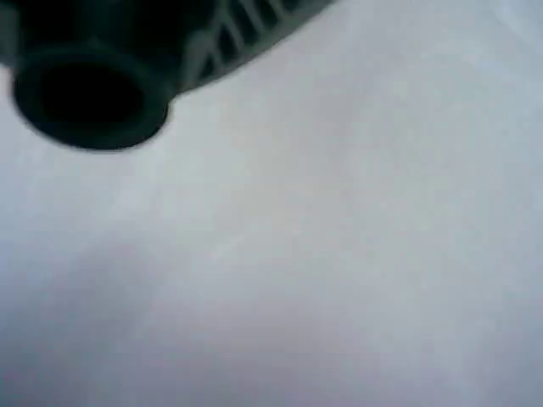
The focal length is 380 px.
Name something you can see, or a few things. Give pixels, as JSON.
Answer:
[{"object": "black sleeve", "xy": [89, 98]}]

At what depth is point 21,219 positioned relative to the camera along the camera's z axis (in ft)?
0.627

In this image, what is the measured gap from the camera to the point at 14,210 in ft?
0.622

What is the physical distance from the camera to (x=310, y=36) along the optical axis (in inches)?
5.71

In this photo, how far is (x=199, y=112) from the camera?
0.162 metres
